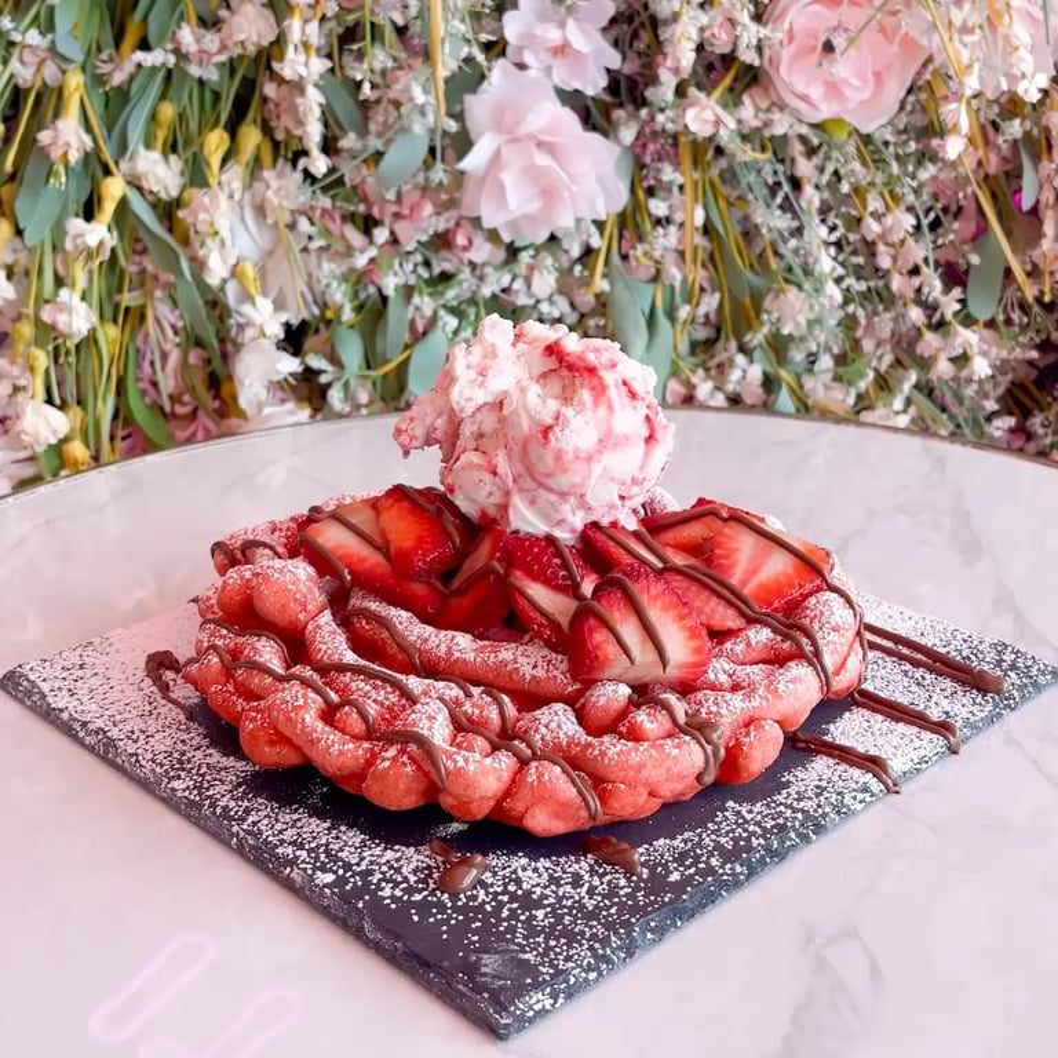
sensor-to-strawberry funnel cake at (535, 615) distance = 0.588 m
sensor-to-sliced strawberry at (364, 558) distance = 0.624 m
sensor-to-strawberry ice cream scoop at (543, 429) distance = 0.593 m
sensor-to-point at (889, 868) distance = 0.545 m
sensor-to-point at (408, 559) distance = 0.613 m
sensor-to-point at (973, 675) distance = 0.619 m
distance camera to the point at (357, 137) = 0.876 m
